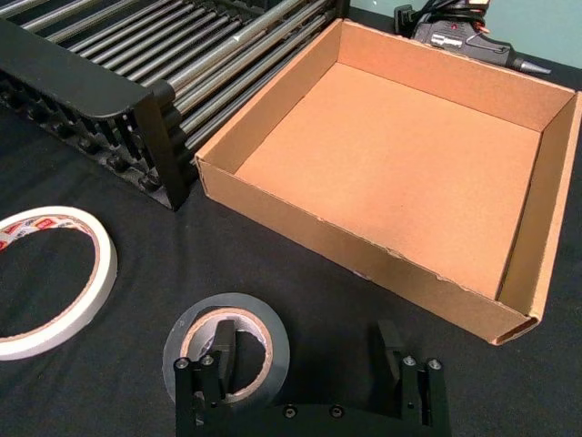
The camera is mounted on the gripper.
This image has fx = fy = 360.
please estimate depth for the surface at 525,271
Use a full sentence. The surface at 525,271 has a depth from the camera of 0.191 metres.
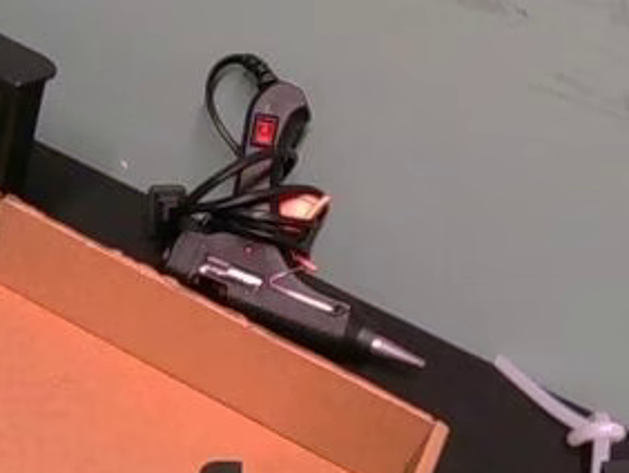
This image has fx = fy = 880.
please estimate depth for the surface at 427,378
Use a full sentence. The surface at 427,378 has a depth from the camera of 0.412 metres.
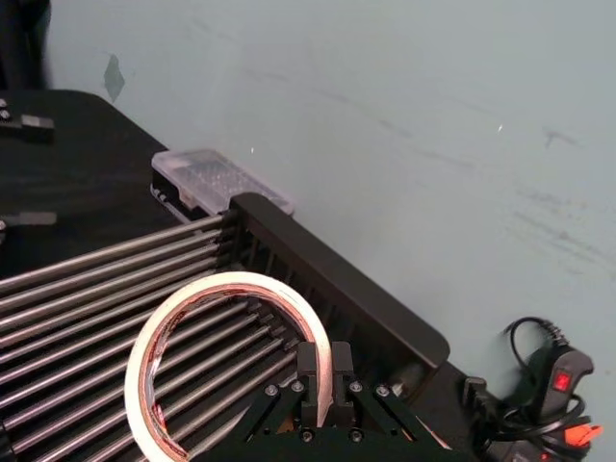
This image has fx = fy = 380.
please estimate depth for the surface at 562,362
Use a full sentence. The surface at 562,362 has a depth from the camera of 0.269 metres.
